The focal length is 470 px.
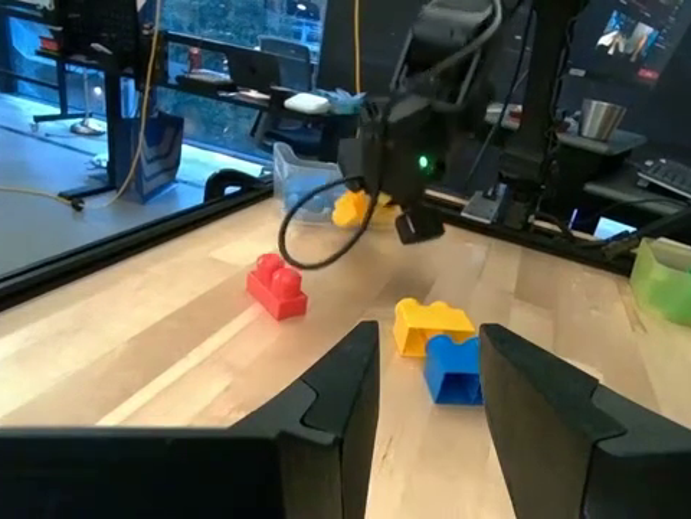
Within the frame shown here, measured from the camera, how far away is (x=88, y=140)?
143.34 inches

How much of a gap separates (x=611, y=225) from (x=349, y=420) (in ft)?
3.42

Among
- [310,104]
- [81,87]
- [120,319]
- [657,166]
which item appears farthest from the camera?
[81,87]

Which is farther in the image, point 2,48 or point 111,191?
point 2,48

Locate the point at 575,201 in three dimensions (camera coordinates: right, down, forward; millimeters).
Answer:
(499, -127, 980)

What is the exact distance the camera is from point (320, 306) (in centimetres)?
46.4

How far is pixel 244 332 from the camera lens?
1.337ft

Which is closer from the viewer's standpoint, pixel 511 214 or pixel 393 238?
pixel 393 238

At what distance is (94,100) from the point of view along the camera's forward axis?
3.67 meters

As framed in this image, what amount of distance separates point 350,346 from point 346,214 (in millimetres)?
507

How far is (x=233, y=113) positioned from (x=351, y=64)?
3.067ft

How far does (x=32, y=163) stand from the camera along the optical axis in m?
3.07

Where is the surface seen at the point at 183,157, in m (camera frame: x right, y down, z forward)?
(-1.184, -0.746, 3.511)

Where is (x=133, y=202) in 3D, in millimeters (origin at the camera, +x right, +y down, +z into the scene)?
(-1242, -334, 2819)

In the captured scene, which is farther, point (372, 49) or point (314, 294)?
point (372, 49)

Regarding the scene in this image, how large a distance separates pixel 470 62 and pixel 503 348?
0.36m

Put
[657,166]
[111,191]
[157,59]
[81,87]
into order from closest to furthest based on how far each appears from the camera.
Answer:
[657,166]
[157,59]
[111,191]
[81,87]

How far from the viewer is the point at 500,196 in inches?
29.42

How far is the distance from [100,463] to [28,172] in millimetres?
3507

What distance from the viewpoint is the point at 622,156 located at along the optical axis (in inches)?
39.98

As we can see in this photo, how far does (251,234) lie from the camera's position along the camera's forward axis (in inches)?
23.38

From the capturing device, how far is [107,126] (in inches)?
109.01

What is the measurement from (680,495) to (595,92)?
1397 mm
